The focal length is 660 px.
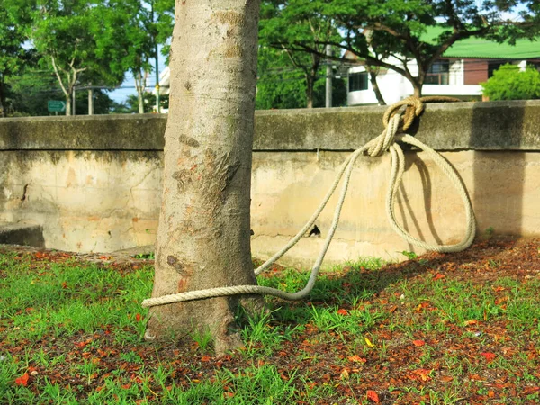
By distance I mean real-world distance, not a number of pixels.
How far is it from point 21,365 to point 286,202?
3.17m

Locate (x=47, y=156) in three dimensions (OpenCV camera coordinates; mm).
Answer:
(-2427, -505, 7141)

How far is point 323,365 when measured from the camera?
319 centimetres

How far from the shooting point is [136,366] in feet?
10.4

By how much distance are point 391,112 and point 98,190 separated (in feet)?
10.9

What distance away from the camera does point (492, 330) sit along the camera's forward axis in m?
3.51

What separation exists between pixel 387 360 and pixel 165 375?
43.0 inches

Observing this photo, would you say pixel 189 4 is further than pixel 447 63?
No

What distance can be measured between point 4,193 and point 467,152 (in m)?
5.13

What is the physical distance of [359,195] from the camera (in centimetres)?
563

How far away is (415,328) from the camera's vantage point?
3.62 metres

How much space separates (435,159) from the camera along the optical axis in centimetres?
506

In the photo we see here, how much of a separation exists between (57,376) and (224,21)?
1927mm

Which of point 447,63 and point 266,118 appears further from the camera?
point 447,63

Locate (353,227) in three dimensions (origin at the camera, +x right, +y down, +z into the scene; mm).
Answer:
(723, 215, 5695)

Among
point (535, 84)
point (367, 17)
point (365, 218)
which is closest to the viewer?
point (365, 218)

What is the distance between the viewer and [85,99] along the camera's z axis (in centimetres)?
5975

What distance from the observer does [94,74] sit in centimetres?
3925

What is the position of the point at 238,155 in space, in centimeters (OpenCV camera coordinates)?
(-17, -25, 345)

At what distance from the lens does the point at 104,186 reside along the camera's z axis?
6.86 meters

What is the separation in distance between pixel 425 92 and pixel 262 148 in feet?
139

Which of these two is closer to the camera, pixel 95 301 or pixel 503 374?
pixel 503 374

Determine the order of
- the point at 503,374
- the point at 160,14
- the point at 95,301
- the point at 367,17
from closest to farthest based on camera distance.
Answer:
the point at 503,374, the point at 95,301, the point at 367,17, the point at 160,14
